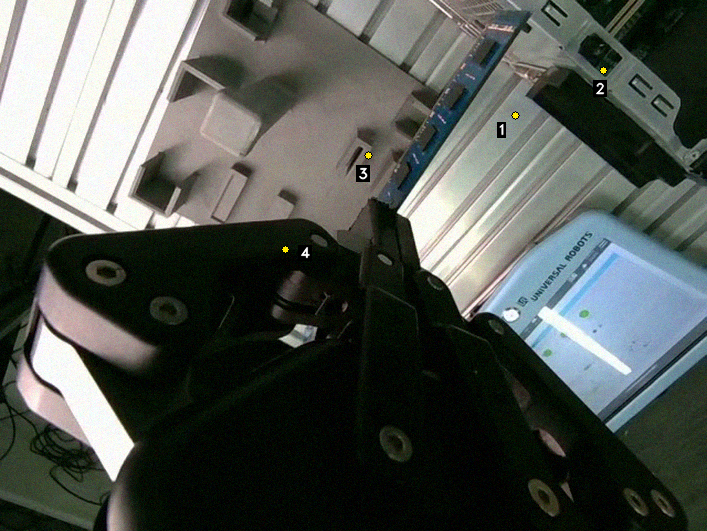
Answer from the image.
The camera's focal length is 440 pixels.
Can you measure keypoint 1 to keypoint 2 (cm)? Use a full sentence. The segment joining keypoint 1 and keypoint 2 has a length of 17.7 cm.
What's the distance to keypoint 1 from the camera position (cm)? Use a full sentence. Along the camera's viewing axis, keypoint 1 is 36.5 cm out.
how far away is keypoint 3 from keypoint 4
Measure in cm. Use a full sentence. Keypoint 3 lies at a distance from keypoint 4 of about 29.5 cm.
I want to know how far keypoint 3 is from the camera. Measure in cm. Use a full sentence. Keypoint 3 sits 38.1 cm from the camera.
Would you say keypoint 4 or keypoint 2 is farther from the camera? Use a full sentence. Out of keypoint 4 and keypoint 2, the one further from the camera is keypoint 2.
